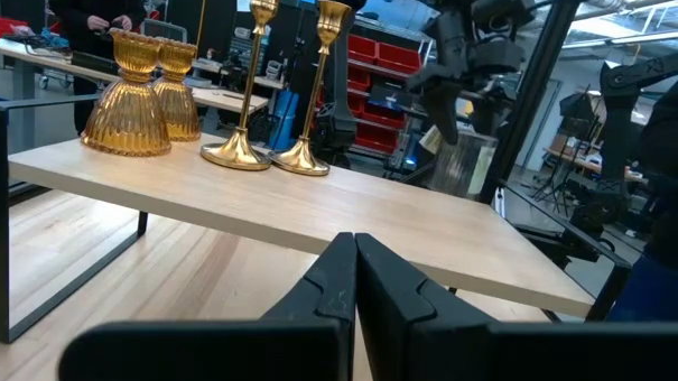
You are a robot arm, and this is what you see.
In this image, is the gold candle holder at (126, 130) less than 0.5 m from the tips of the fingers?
Yes

